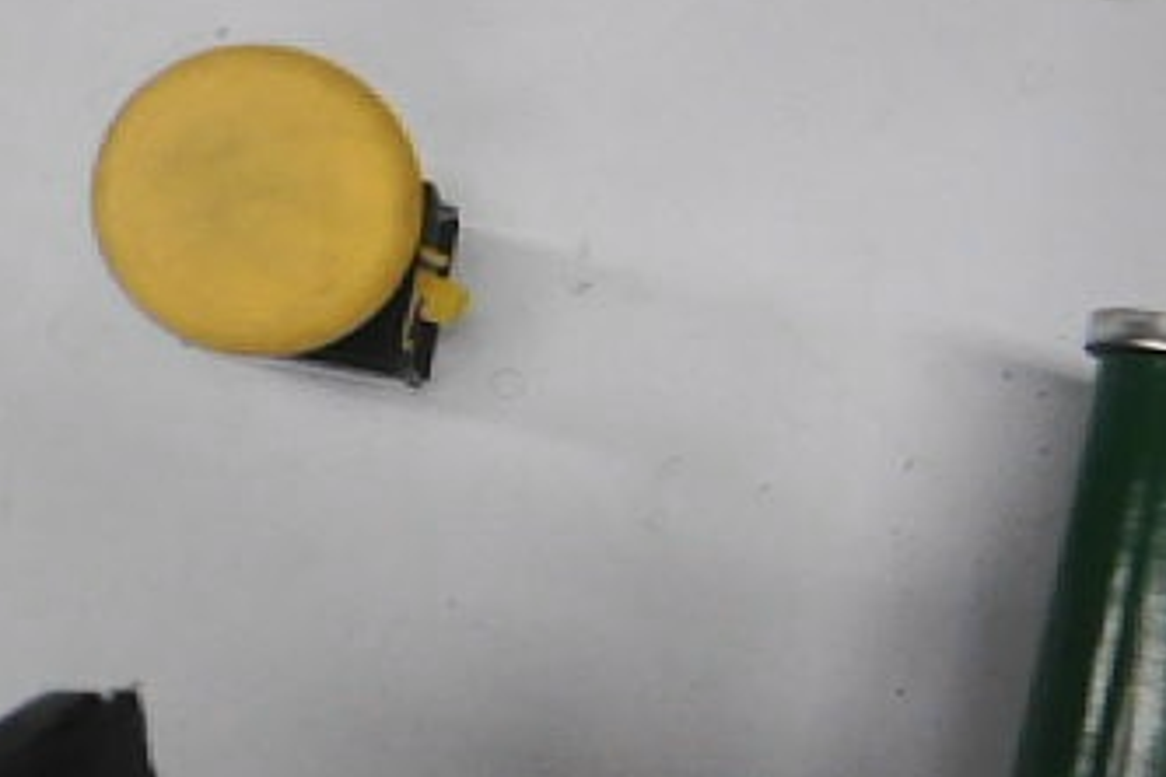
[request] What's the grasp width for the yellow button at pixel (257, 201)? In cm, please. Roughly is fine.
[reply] Something like 4 centimetres.
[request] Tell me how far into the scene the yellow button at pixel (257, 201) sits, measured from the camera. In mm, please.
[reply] About 205 millimetres.
